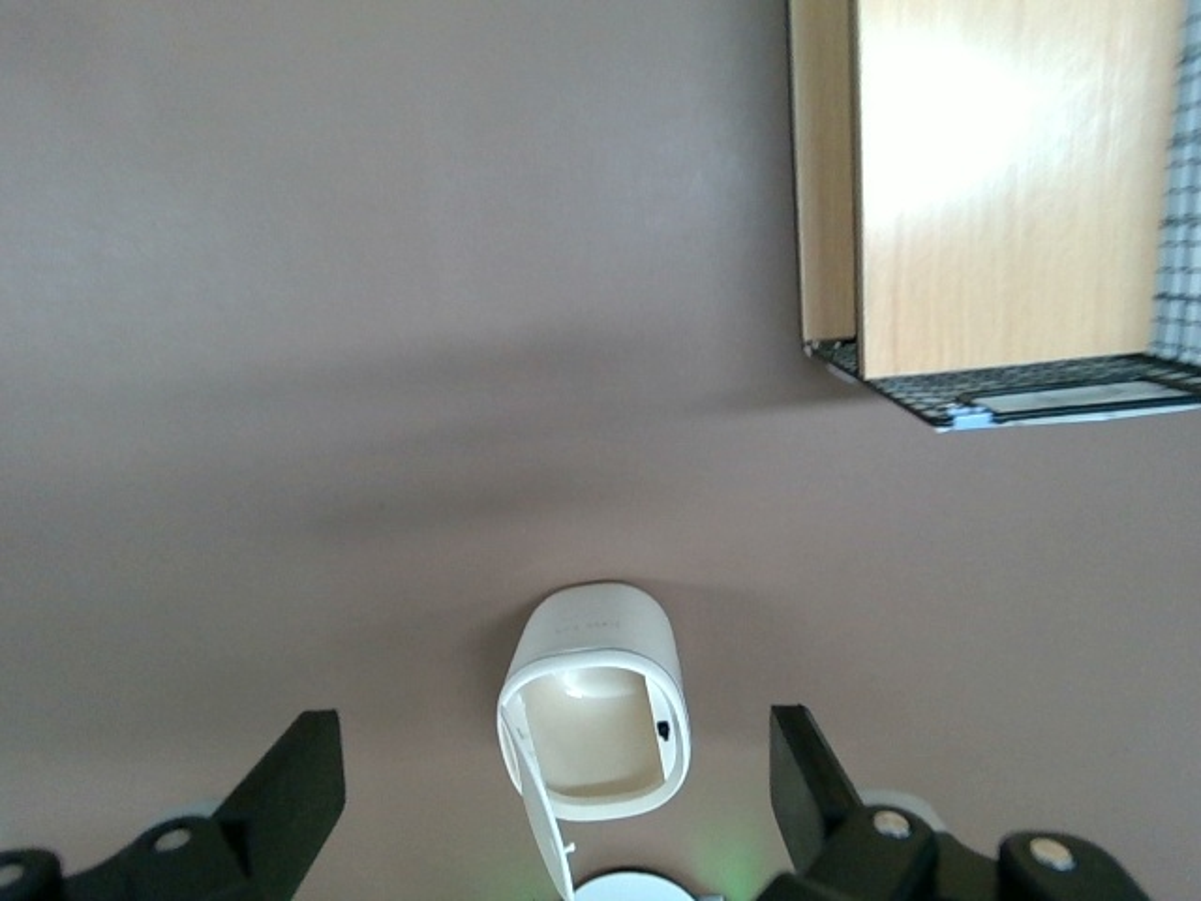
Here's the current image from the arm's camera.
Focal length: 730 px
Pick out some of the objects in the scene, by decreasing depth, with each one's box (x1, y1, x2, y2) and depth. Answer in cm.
white plastic container: [497, 582, 691, 901], 50.9 cm
light wooden box: [790, 0, 1184, 379], 39.5 cm

